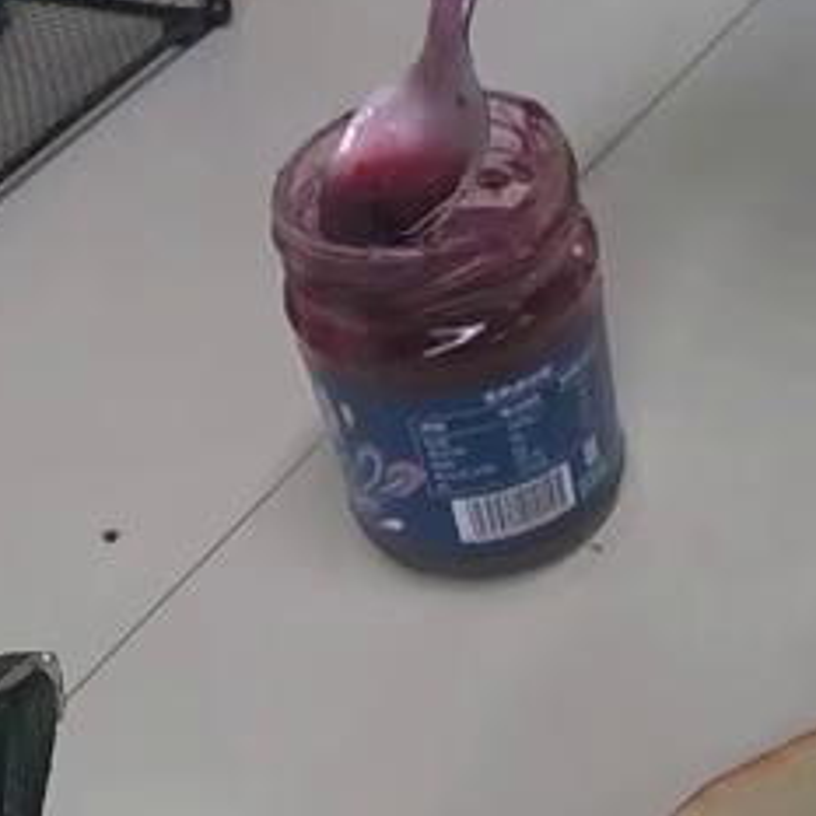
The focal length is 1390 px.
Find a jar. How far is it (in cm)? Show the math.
Position in the image: (450, 341)
Edges: (307, 364), (605, 317)
Apparent size = sqrt((605 - 307)**2 + (364 - 317)**2) = 302 px
Physical size ~ 5.3 cm
Distance = focal length * physical size / apparent size = 1390 * 5.3 / 302 = 24.4 cm
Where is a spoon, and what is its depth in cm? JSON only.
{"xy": [411, 145], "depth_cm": 23.5}
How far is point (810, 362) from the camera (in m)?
0.296
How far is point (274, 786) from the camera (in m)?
0.251
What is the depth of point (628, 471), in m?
0.285
